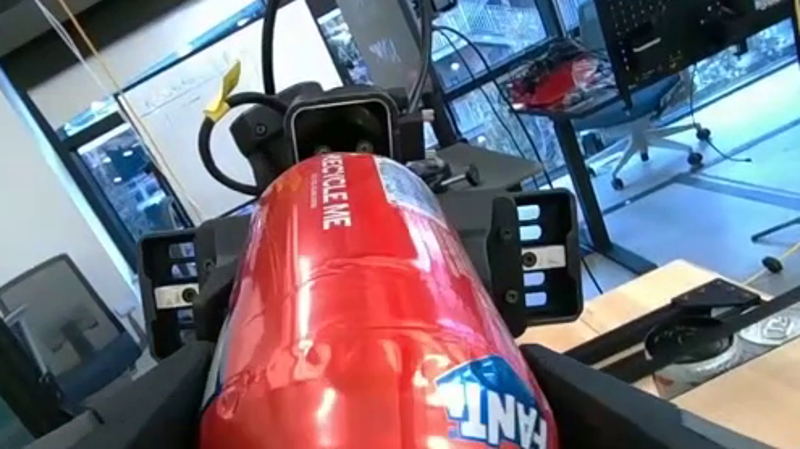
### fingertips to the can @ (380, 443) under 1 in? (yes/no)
no

